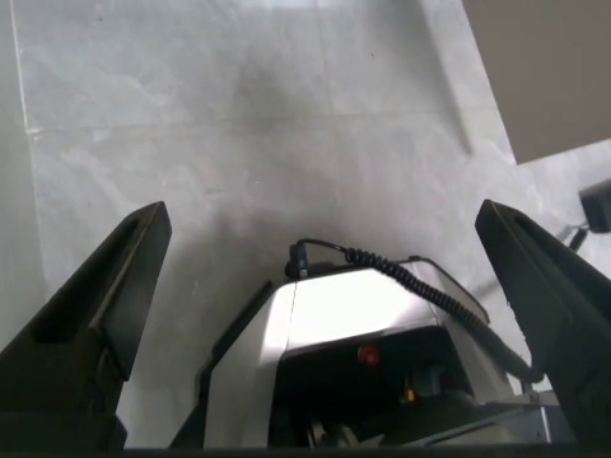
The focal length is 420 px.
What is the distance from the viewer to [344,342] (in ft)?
1.854

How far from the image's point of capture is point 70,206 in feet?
2.330

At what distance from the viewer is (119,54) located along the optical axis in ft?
2.442

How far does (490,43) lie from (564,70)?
6.47 inches

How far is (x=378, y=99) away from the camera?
898 mm

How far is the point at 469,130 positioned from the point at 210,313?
2.273 feet

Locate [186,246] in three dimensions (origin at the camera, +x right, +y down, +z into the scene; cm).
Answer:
(-21.7, 3.1, 76.3)

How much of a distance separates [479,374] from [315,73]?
63.1 cm

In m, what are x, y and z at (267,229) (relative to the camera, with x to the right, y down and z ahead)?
(-0.072, 0.001, 0.808)

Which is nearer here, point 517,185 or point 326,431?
point 326,431

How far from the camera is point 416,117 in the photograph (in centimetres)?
92.2

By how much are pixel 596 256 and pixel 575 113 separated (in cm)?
49.7

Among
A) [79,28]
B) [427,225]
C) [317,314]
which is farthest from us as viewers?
[427,225]

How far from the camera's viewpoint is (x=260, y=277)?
0.798 m

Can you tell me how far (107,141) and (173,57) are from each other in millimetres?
199

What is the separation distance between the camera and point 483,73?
984mm

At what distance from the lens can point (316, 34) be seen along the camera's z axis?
2.829ft

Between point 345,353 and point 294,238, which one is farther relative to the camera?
point 294,238

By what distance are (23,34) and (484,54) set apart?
0.842 m

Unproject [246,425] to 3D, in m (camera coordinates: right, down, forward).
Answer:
(-0.074, 0.245, 0.517)

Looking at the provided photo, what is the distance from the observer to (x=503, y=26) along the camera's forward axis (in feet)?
2.568

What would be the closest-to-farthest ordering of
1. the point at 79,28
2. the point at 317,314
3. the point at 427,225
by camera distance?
the point at 317,314, the point at 79,28, the point at 427,225

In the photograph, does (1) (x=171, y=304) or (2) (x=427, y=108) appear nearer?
(1) (x=171, y=304)
